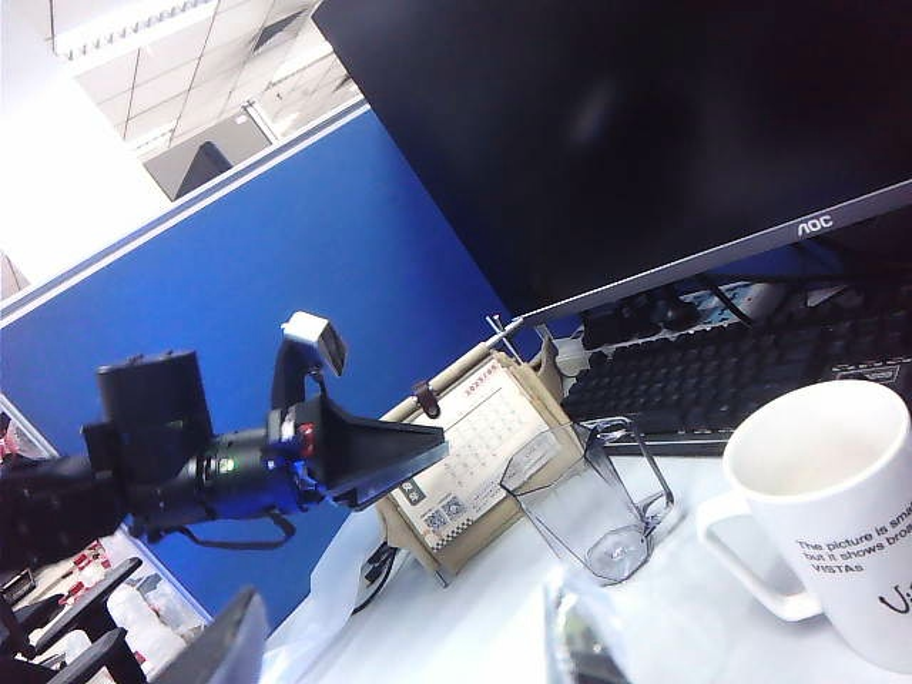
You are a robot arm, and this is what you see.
Sideways move to line up with the handle at column 800, row 606, please. Answer in inches. 7.4 right
Sideways move to line up with the cup at column 818, row 463, please. Answer in inches. 7.4 right
up or down, gripper frame, gripper line to the handle at column 800, row 606, how far
Answer in inches. 9.0 down
Give the along-axis distance from the fingertip plane to the handle at column 800, row 606. Answer in inches. 6.6
How far from the camera would you say the cup at column 818, row 463 is? Answer in inches. 13.2
